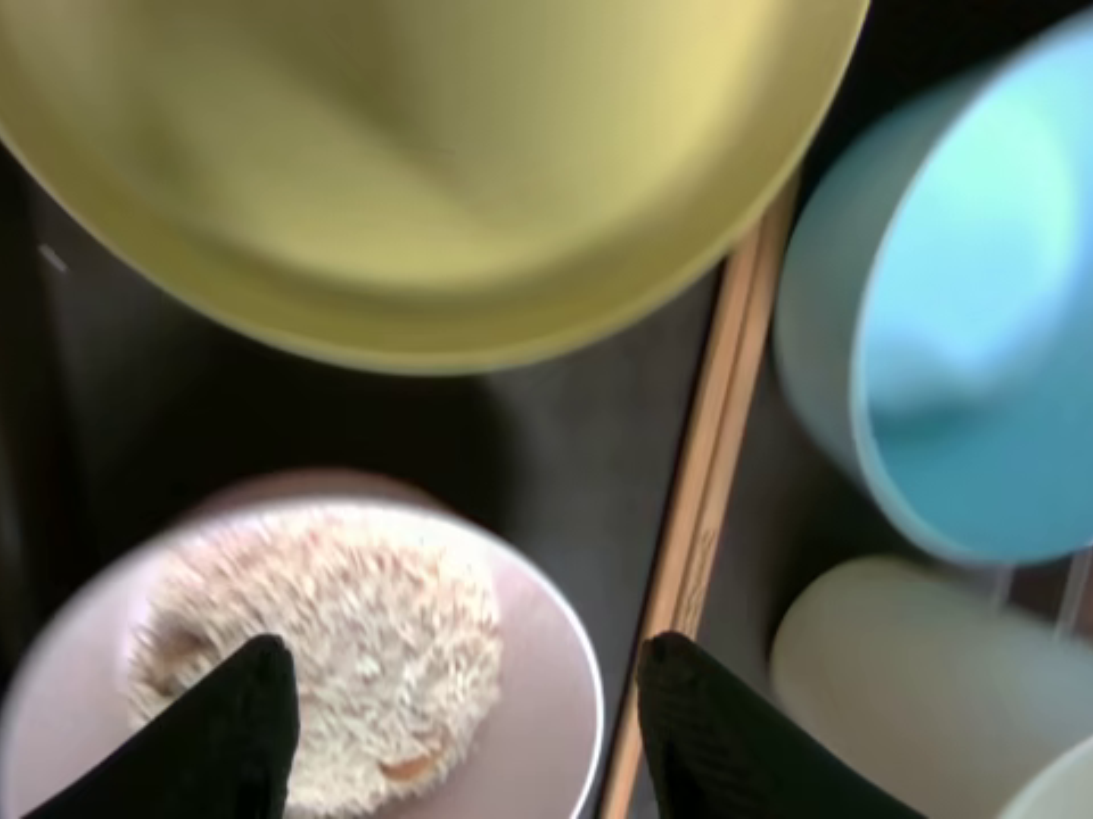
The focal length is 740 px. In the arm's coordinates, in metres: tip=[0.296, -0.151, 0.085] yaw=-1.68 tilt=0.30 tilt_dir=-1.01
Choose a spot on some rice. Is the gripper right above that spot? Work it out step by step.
Rice: at (351, 578)
Spot straight below the gripper: (367, 449)
Gap right in the picture ≈ -0.006 m
Gap up in the picture ≈ -0.030 m
Picture right, in the arm's axes = (cos(yaw), sin(yaw)) = (cos(-1.68), sin(-1.68)) = (-0.109, -0.994)
Picture up, in the arm's axes = (-sin(yaw), cos(yaw)) = (0.994, -0.109)
Move = gap right × picture right + gap up × picture up = -0.006 × (-0.109, -0.994) + (-0.030) × (0.994, -0.109) = (-0.029, 0.009) m
New position = tip + move = (0.296, -0.151) + (-0.029, 0.009) = (0.267, -0.142) m
Length of the move = √((-0.029)² + 0.009²) = 0.030 m
Lined up (within 0.02 m)? 0.030 ≥ 0.02, so no
